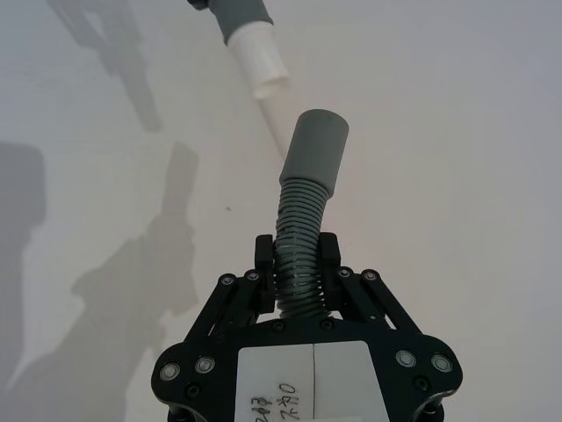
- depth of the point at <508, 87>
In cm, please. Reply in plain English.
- The camera is separated from the point at <508, 87> by 36.3 centimetres.
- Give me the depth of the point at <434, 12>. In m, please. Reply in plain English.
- The z-distance from the camera to the point at <434, 12> is 0.382 metres.
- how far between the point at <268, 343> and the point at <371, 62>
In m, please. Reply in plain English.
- The distance of the point at <268, 343> from the point at <371, 62> is about 0.403 metres.
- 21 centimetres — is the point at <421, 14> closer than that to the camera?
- Nope.
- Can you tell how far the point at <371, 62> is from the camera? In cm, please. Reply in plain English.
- The camera sees the point at <371, 62> at a depth of 42.4 centimetres.
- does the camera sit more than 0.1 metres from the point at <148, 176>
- Yep.
